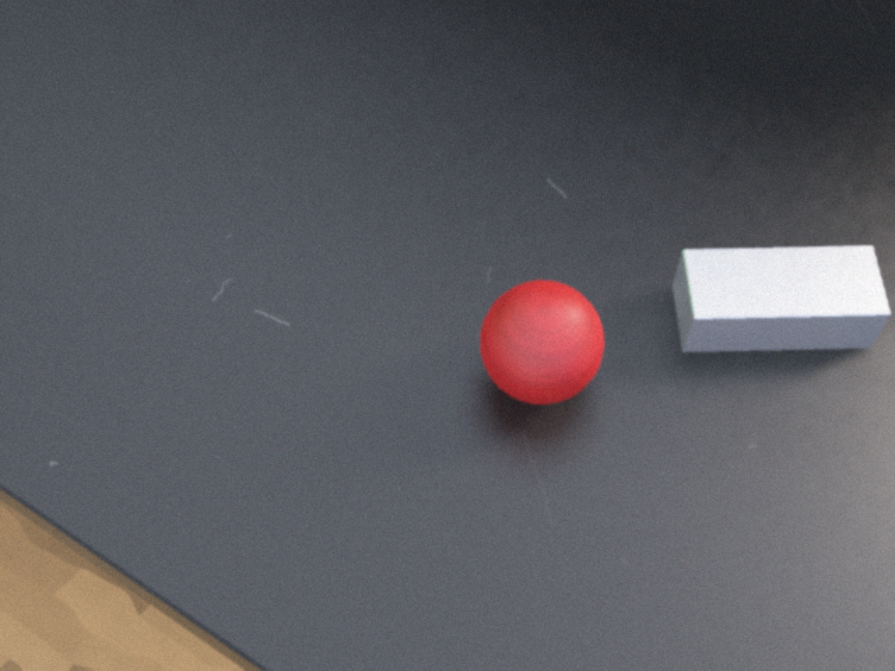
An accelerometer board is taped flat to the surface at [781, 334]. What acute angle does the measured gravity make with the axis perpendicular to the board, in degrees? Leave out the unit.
90
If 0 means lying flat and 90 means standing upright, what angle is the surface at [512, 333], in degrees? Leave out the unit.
38
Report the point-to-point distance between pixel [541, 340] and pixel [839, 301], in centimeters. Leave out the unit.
16.2
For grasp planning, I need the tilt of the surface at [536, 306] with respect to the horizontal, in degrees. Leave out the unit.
9
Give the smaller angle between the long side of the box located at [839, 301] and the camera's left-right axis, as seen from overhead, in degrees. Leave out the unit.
2
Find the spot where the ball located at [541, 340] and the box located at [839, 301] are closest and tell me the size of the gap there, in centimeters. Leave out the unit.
4.8
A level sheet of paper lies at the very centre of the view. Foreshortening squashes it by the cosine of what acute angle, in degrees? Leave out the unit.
32
